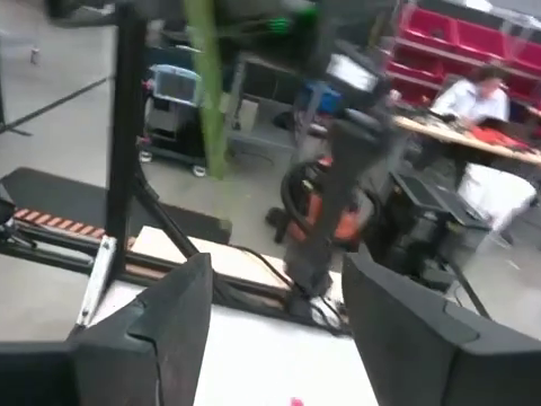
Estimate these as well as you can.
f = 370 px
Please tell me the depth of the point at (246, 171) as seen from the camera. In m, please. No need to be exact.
About 3.07 m from the camera.

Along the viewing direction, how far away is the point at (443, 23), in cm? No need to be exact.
374 cm or so.

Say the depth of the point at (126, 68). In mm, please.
480 mm or so.

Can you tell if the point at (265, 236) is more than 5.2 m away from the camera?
No

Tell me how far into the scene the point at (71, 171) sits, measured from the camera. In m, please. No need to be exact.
The camera is 2.37 m from the point at (71, 171).

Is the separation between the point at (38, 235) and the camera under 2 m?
Yes

